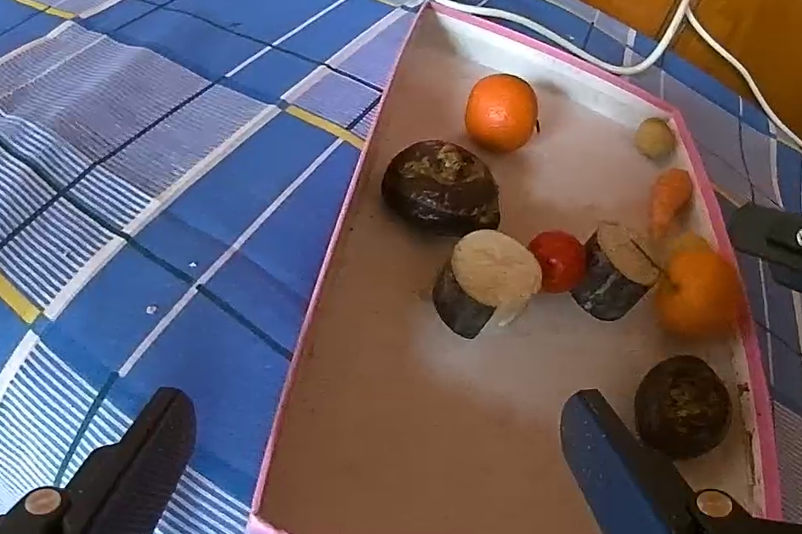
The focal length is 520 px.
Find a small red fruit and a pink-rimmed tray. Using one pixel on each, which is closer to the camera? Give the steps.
Small red fruit: at (557, 261), depth ~ 19.3 cm
Pink-rimmed tray: at (381, 364), depth ~ 17.2 cm
Compare the depths: 17.2 < 19.3
Closer: pink-rimmed tray
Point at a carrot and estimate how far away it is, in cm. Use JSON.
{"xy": [672, 200], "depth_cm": 25.6}
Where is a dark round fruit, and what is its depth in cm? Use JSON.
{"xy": [441, 188], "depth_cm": 19.6}
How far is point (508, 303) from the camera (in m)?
0.173
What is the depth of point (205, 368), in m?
0.158
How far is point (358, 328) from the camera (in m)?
0.179
